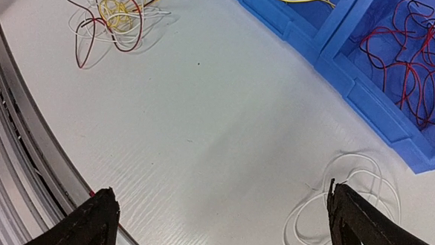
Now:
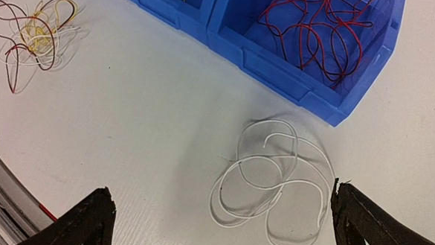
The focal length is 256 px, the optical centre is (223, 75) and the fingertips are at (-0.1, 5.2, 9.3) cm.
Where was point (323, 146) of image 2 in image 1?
[397, 188]
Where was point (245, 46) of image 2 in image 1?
[358, 78]
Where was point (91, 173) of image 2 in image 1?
[161, 175]
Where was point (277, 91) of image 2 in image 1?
[374, 129]
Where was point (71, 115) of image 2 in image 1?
[148, 107]
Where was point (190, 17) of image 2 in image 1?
[307, 34]
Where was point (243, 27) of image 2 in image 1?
[348, 52]
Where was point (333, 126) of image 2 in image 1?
[414, 173]
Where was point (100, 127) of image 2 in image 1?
[180, 128]
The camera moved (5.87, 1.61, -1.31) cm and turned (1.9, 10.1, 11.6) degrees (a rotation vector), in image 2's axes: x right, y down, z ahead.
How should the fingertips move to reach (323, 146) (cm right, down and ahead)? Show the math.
In image 1: (397, 188)
Lens distortion: too large to triangulate
Depth by eye ≈ 24.1 cm
Right of the camera ≈ 10.1 cm
Down from the camera ≈ 7.2 cm
From the fingertips = (right, down, depth) − fingertips = (10.1, 7.2, 24.1) − (-0.1, 5.2, 9.3) = (10.2, 2.0, 14.8) cm
Between the fingers? no
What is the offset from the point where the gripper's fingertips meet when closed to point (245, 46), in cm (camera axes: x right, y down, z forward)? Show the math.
In image 1: (358, 78)
Lens distortion: too large to triangulate
Depth by eye ≈ 23.2 cm
Right of the camera = (x − centre x) × depth / focal length = (245 − 223) × 23.2 / 256 = 2.0 cm
Down from the camera = (y − centre y) × depth / focal length = (46 − 75) × 23.2 / 256 = -2.6 cm
From the fingertips = (right, down, depth) − fingertips = (2.0, -2.6, 23.2) − (-0.1, 5.2, 9.3) = (2.1, -7.8, 13.9) cm
Between the fingers? no
